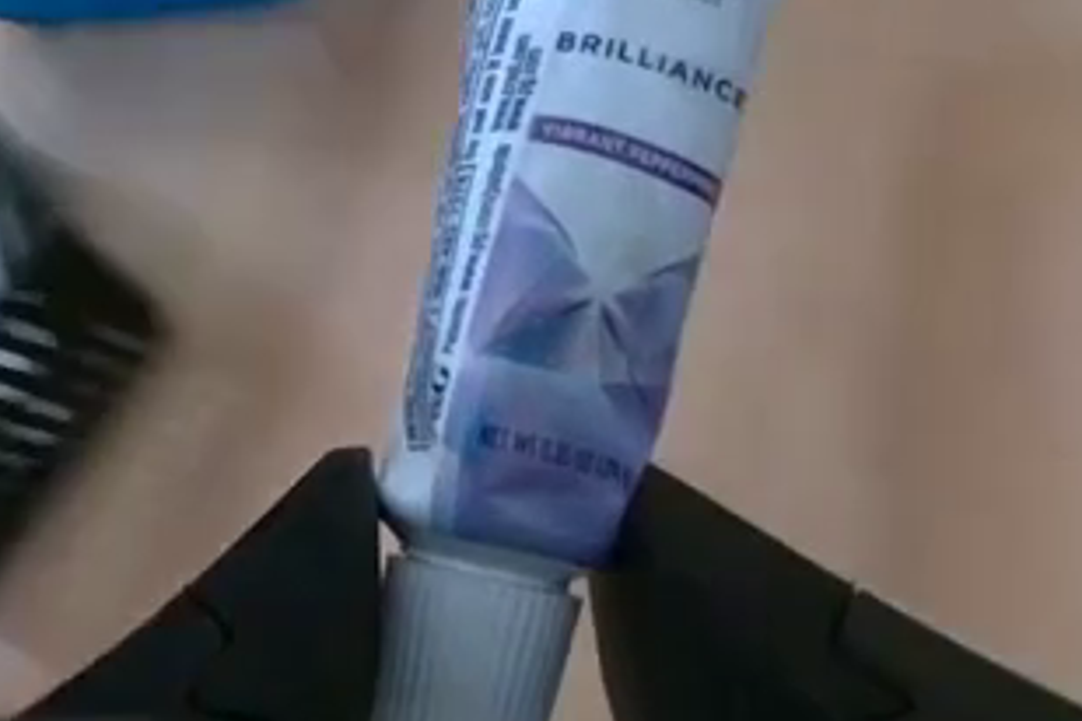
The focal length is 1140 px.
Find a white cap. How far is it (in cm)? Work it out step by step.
Pixel: (474, 673)
Opposite edges: (383, 655), (558, 690)
Size in the image = sqrt((558 - 383)^2 + (690 - 655)^2) = 178 px
True size: about 1.5 cm
Distance = focal length * true size / size in the image = 1140 * 1.5 / 178 = 9.6 cm
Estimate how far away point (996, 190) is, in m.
0.175
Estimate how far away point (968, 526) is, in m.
0.158
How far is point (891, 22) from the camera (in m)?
0.196
